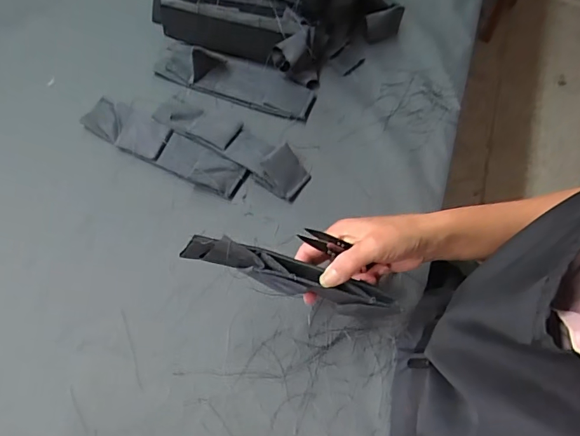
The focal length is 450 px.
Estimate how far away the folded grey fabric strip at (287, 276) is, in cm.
37.2
